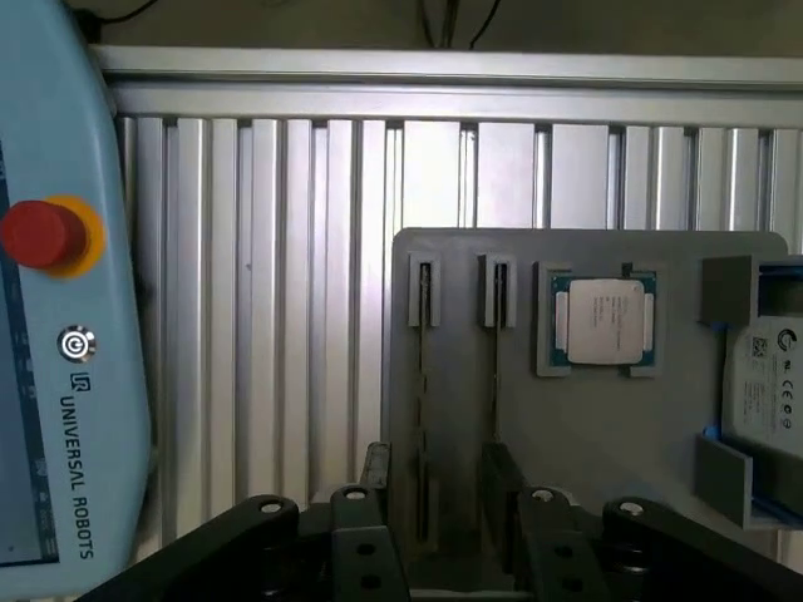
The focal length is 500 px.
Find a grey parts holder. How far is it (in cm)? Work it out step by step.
Location: (600, 433)
Edges: (385, 395), (718, 395)
Apparent span = 718 − 385 = 333 px
True span ≈ 17.5 cm
Depth = focal length × true span ÷ apparent span = 500 × 17.5 ÷ 333 = 26.3 cm
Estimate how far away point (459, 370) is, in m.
0.26
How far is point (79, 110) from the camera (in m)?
0.22
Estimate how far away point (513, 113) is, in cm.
26.2
